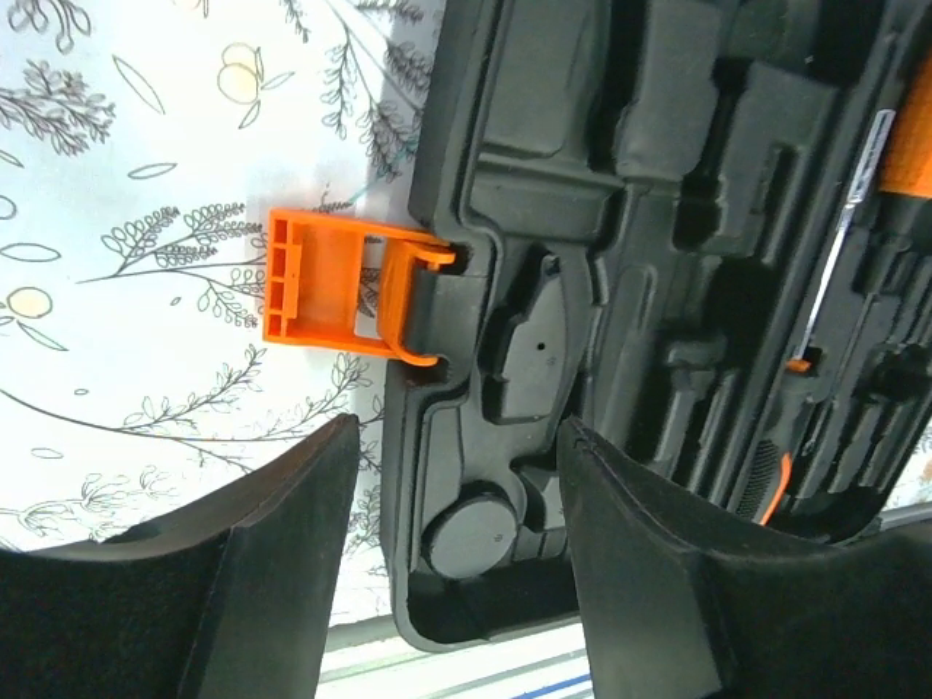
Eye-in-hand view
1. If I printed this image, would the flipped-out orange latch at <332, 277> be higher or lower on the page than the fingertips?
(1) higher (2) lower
1
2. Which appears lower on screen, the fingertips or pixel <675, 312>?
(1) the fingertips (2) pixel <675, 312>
1
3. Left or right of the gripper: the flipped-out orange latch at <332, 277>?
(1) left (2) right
1
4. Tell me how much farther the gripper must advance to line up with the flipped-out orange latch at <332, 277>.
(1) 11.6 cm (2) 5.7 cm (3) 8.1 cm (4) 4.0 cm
4
